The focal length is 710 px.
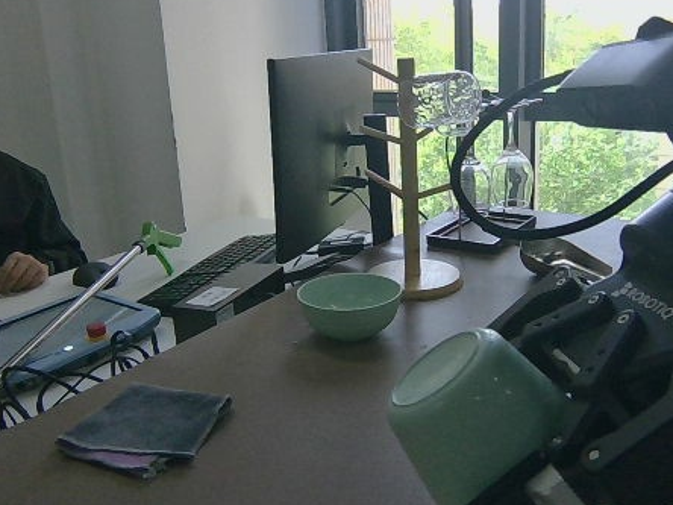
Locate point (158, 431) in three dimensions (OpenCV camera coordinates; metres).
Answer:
(-0.170, 0.171, 0.696)

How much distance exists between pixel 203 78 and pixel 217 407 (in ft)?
5.91

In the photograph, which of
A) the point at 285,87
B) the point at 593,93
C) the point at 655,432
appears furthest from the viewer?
the point at 285,87

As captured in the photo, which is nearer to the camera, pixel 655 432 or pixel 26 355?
pixel 655 432

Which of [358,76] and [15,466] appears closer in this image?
[15,466]

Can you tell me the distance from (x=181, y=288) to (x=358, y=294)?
47.4 centimetres

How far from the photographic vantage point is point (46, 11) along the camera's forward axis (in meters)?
2.20

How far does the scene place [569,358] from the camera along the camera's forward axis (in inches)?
12.49

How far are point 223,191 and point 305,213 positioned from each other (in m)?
1.43

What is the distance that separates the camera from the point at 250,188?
263.4cm

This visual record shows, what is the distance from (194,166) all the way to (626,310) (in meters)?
2.16

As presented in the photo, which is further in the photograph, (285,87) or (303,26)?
(303,26)

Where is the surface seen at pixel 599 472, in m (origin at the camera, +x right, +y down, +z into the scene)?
(0.095, 0.080, 0.254)

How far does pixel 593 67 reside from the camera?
322mm

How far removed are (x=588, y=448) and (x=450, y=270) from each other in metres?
0.81

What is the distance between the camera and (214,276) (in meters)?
1.35

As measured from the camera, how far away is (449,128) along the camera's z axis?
3.234 feet

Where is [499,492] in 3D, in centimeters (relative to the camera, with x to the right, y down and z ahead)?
(6.5, 9.5, 28.1)

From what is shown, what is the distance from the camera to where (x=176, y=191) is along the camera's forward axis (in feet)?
7.60

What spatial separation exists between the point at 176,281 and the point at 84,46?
1.28m

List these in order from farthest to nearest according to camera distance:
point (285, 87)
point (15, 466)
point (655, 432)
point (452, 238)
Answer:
point (452, 238), point (285, 87), point (15, 466), point (655, 432)

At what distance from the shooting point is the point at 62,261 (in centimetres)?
158.2

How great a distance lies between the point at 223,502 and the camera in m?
0.60
